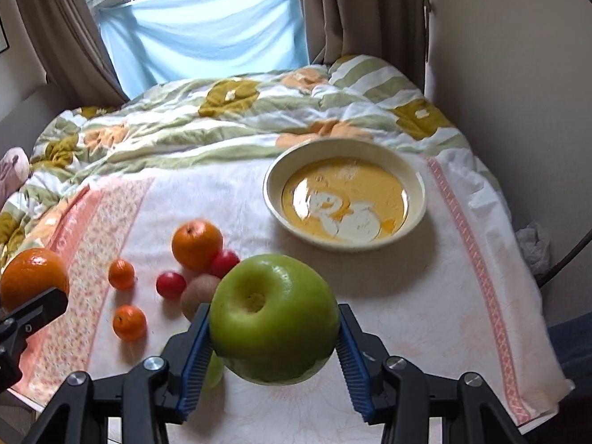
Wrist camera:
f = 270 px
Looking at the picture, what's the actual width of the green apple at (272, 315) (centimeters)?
4.7 cm
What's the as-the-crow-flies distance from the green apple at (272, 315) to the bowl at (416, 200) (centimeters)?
27.7 cm
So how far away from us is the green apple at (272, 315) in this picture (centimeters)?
8.5 cm
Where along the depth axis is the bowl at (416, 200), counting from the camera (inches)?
11.4 in
